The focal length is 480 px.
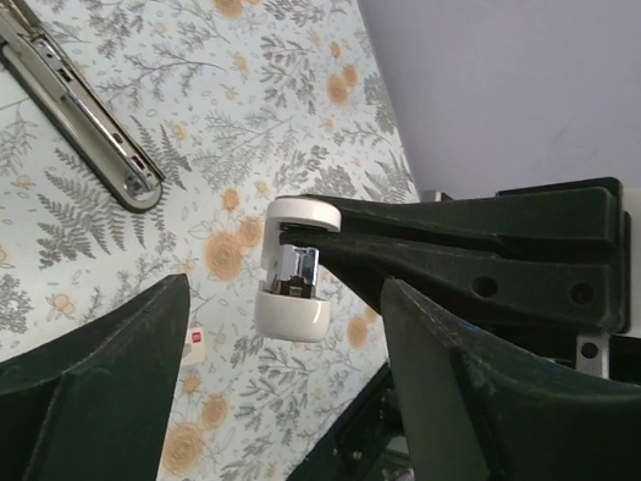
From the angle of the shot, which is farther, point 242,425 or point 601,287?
point 242,425

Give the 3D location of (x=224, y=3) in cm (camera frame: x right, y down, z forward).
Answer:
(-9.9, -24.3, 47.7)

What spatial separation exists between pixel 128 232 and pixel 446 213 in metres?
0.278

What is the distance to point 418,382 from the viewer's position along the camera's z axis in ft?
0.365

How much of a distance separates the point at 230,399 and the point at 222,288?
0.339 ft

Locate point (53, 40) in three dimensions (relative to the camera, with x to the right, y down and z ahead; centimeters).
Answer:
(-18.7, -14.0, 31.8)

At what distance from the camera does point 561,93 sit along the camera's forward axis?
2.002 feet

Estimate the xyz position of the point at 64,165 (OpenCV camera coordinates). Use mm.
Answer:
(-193, -56, 346)

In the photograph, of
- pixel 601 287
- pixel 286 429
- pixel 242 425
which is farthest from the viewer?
pixel 286 429

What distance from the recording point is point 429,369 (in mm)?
103

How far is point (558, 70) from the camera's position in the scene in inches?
23.67

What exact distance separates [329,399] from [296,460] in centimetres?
7.6

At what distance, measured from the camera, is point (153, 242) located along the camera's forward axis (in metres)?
0.397

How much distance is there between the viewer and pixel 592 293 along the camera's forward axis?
0.176m

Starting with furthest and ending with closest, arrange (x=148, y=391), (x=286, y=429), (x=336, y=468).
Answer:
(x=336, y=468), (x=286, y=429), (x=148, y=391)

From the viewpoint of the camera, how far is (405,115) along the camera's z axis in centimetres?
73.3

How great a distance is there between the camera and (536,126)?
2.108ft

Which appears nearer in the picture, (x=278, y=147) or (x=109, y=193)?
(x=109, y=193)

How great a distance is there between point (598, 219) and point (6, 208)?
34.6 cm

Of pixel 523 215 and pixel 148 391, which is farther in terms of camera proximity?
pixel 523 215

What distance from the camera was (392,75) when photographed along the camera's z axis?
28.31 inches

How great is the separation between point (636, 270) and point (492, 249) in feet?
0.166

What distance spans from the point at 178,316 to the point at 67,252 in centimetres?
25.4
